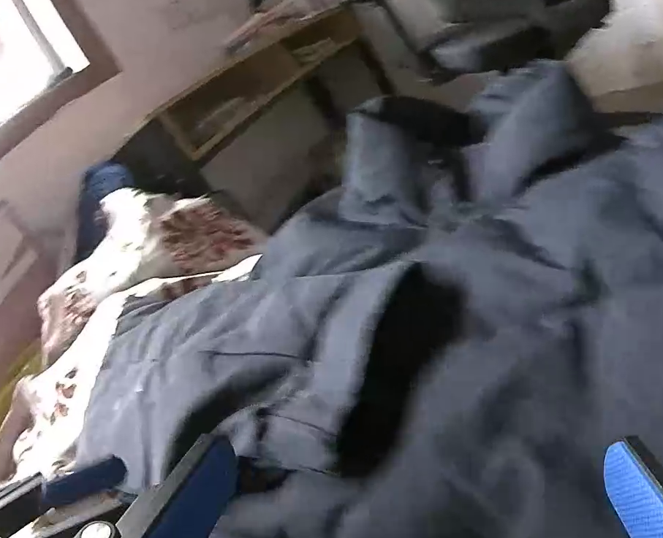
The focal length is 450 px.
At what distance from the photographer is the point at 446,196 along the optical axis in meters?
0.361

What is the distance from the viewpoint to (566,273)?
178 millimetres

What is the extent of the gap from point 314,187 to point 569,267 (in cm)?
166.2

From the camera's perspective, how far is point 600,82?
54.19 inches

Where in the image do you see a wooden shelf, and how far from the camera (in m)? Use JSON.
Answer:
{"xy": [259, 80], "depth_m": 1.170}

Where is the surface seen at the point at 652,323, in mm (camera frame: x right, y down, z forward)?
(120, 19, 137)

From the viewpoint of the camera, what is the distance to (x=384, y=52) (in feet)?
5.524

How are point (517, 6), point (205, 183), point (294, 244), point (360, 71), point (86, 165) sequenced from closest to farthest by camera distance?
point (294, 244), point (517, 6), point (205, 183), point (86, 165), point (360, 71)

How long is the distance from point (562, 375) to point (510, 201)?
20.4 cm

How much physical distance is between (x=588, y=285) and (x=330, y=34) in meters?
1.554

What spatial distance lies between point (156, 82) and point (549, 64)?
134.7cm

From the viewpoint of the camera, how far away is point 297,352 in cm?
21.5

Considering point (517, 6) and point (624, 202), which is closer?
point (624, 202)

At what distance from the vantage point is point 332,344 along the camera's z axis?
19.7 cm

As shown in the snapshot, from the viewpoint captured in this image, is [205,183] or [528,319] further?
[205,183]

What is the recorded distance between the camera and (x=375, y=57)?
1.702m

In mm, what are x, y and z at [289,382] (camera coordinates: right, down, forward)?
(-21, 53, 207)

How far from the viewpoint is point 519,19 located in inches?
27.64
